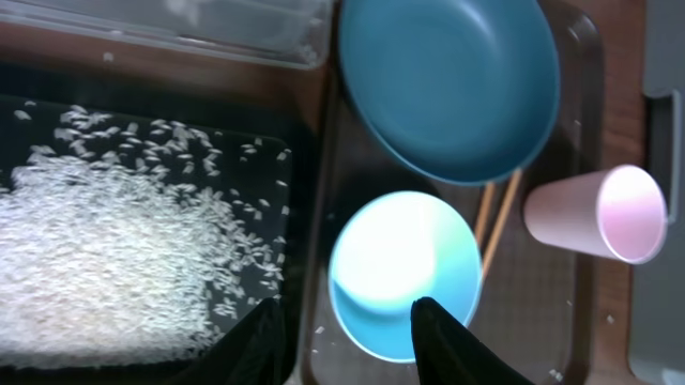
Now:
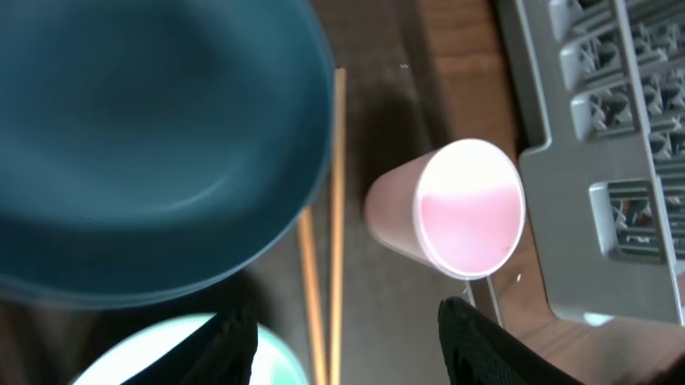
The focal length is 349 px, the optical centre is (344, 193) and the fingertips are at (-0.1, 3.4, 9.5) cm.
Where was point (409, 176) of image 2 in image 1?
[590, 179]
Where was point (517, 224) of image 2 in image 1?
[655, 239]
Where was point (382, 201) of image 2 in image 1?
[554, 196]
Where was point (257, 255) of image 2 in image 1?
[471, 183]
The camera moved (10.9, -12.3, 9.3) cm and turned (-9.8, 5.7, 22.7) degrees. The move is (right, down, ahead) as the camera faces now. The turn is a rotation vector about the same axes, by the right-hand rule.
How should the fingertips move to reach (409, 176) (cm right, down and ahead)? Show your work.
Same point in image 1: (590, 179)
Lens distortion: small
Corrected for the turn = (590, 179) rotated by (9.8, -5.7, -22.7) degrees = (516, 36)
Shift in y = 36 - 176 = -140 px
Pixels from centre = 36 - 193 = -157 px
Depth = (focal length * move down - pixels from centre * move ahead) / shift = (349 * (-12.3) - (-157) * 9.3) / (-140) = (-4292.7 - (-1460.1)) / (-140) = -2832.6 / (-140) = 20.2 cm
Right of the camera = (x - centre x) * depth / focal length = (409 - 344) * 20.2 / 349 = 3.8 cm
Down from the camera = (y - centre y) * depth / focal length = (176 - 193) * 20.2 / 349 = -1.0 cm
Offset = (right, down, depth) - fingertips = (3.8, -1.0, 20.2) - (-0.1, 3.4, 9.5) = (3.9, -4.4, 10.7) cm
Would closing now pinch that exact spot? no
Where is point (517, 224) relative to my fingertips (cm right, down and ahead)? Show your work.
Same point in image 1: (655, 239)
Lens distortion: small
Corrected for the turn = (655, 239) rotated by (9.8, -5.7, -22.7) degrees = (587, 70)
Shift in y = 70 - 224 = -154 px
Pixels from centre = 70 - 193 = -123 px
Depth = (focal length * move down - pixels from centre * move ahead) / shift = (349 * (-12.3) - (-123) * 9.3) / (-154) = (-4292.7 - (-1143.9)) / (-154) = -3148.8 / (-154) = 20.4 cm
Right of the camera = (x - centre x) * depth / focal length = (517 - 344) * 20.4 / 349 = 10.1 cm
Down from the camera = (y - centre y) * depth / focal length = (224 - 193) * 20.4 / 349 = 1.8 cm
Offset = (right, down, depth) - fingertips = (10.1, 1.8, 20.4) - (-0.1, 3.4, 9.5) = (10.2, -1.6, 10.9) cm
Would closing now pinch that exact spot? no
